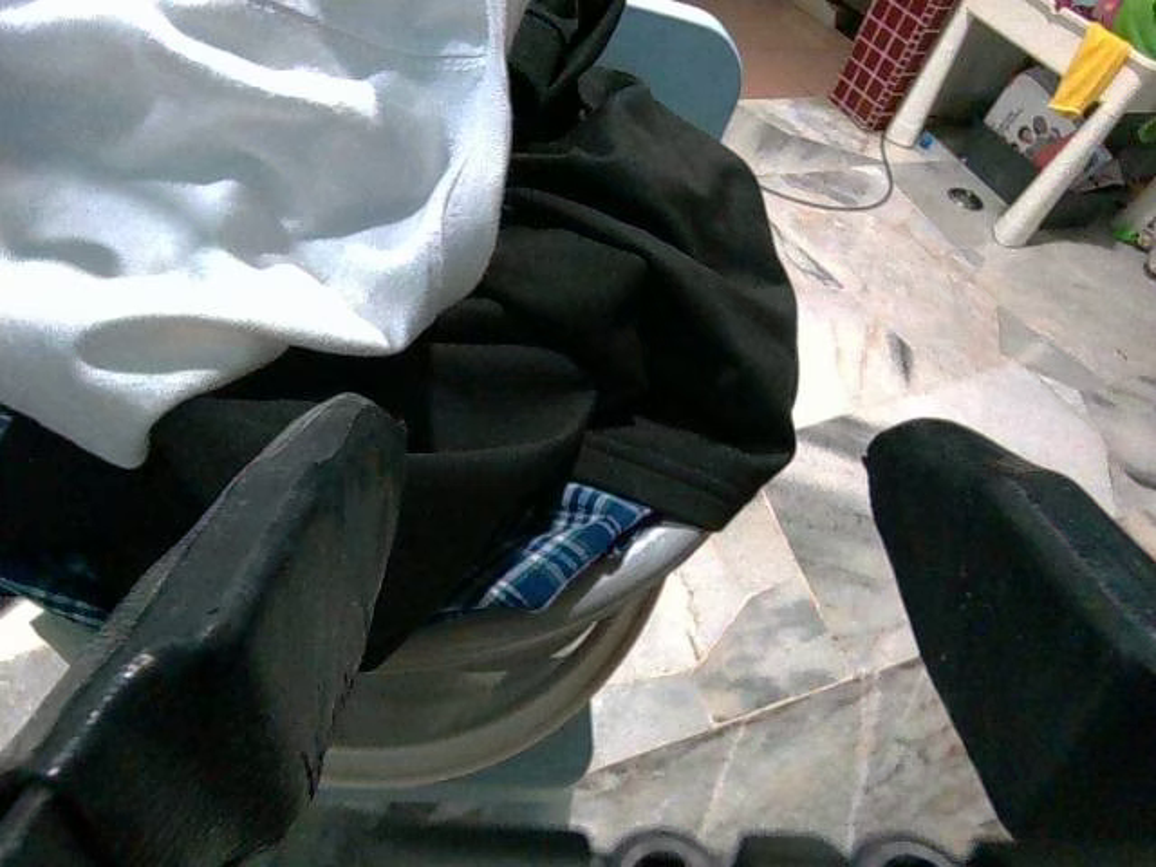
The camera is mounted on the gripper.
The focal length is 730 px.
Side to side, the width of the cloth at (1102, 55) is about 7.8 cm.
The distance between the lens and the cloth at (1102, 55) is 128.6 cm.
